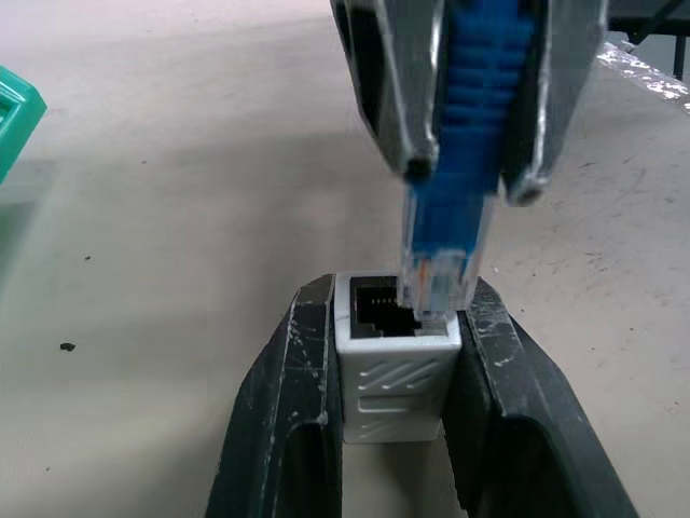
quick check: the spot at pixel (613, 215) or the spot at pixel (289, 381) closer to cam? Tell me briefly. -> the spot at pixel (289, 381)
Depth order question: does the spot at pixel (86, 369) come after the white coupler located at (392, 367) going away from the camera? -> Yes.
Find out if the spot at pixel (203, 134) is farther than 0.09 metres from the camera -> Yes.
